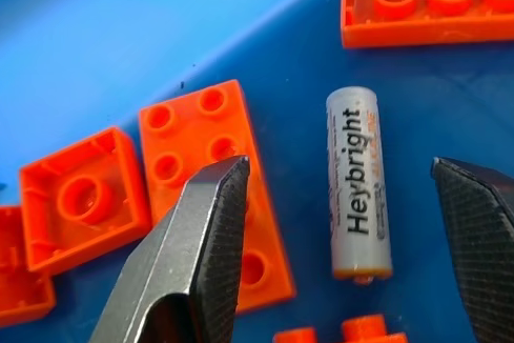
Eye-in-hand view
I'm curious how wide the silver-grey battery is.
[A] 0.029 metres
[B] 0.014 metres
[B]
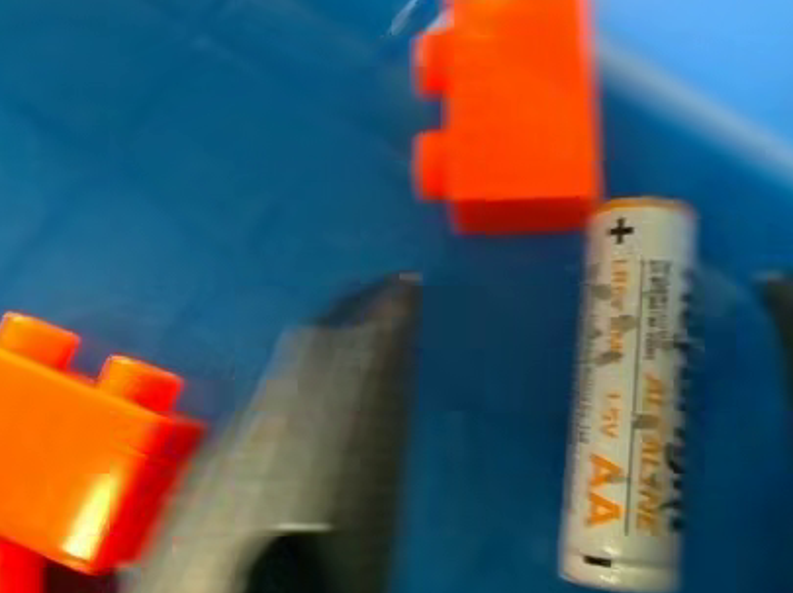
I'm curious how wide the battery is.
0.015 metres
